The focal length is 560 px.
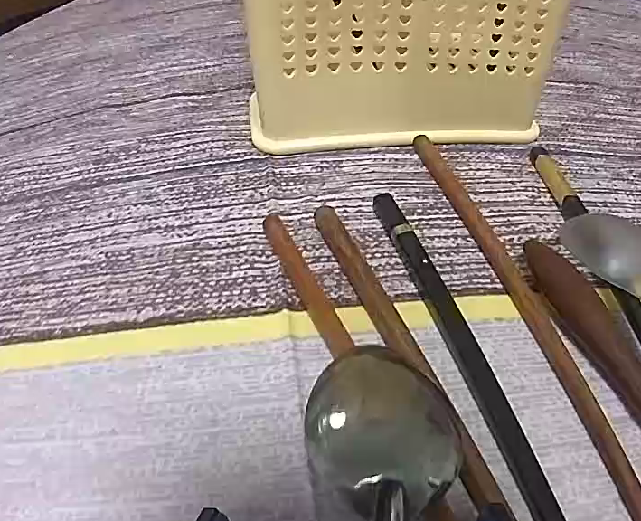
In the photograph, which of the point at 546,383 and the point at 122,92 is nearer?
the point at 546,383

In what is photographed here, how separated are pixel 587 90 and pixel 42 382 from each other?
1.030 feet

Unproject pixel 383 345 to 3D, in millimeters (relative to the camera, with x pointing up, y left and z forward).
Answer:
(-25, -19, 163)

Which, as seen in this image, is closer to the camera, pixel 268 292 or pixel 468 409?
pixel 468 409

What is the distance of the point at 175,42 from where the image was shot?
34.9 cm

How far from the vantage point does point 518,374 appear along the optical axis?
15.4 cm

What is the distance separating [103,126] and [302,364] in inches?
7.23

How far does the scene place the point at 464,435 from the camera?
0.14 meters

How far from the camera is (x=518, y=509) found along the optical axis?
12.3 cm

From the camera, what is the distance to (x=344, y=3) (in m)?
0.20

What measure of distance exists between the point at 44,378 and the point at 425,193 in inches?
6.06

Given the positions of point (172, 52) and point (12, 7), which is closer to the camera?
point (172, 52)

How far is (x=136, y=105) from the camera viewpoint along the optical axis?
11.12 inches

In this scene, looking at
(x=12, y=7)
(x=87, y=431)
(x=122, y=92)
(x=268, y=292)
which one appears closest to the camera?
(x=87, y=431)

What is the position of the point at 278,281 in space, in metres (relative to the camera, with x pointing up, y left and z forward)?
(-0.007, 0.014, 0.182)

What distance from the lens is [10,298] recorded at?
183 millimetres

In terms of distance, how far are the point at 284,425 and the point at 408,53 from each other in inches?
6.05

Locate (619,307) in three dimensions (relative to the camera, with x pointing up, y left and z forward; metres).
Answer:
(-0.012, -0.099, 0.165)

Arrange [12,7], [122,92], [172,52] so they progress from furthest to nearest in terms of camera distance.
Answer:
[12,7], [172,52], [122,92]

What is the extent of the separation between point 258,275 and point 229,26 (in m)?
0.25

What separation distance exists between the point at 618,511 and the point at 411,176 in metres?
0.15

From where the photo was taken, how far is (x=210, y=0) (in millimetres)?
418

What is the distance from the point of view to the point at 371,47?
0.21 meters
